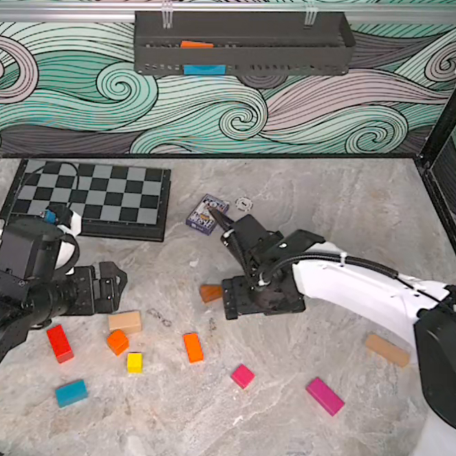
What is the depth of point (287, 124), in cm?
121.3
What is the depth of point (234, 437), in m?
0.821
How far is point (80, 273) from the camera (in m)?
0.654
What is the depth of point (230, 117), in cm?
120.3
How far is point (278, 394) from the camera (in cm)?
86.7
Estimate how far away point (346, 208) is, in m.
1.133
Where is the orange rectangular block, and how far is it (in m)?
(192, 342), 0.924 m
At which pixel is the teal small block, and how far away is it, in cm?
(67, 394), 86.8 cm
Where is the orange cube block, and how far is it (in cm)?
(117, 341), 91.0 cm
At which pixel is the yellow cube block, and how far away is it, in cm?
(135, 362), 87.9 cm
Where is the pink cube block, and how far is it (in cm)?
(242, 376), 88.6 cm
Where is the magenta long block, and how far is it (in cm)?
(328, 399), 85.8 cm
